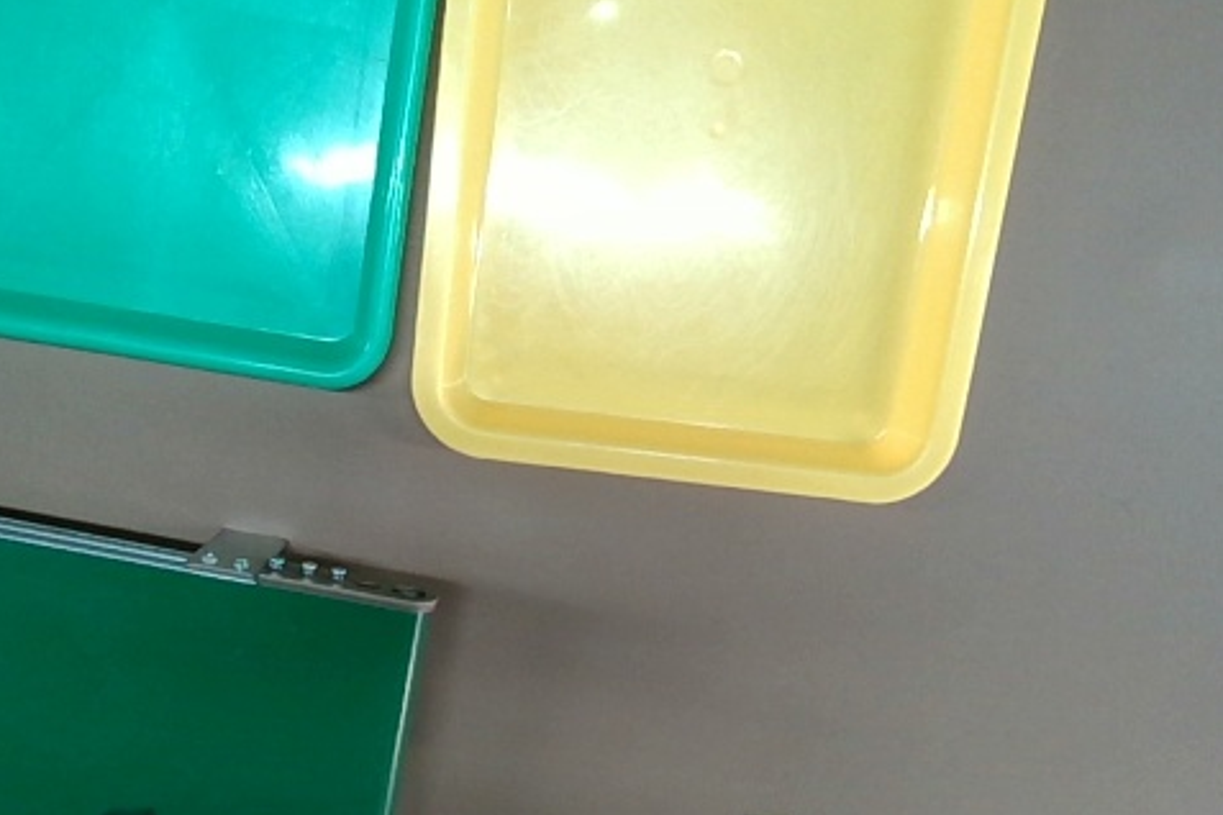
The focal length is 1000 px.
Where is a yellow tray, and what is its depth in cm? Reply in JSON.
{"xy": [732, 80], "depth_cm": 47.0}
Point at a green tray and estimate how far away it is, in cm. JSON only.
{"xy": [149, 67], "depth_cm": 47.5}
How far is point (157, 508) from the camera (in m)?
0.517
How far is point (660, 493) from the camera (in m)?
0.511
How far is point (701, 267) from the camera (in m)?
0.488
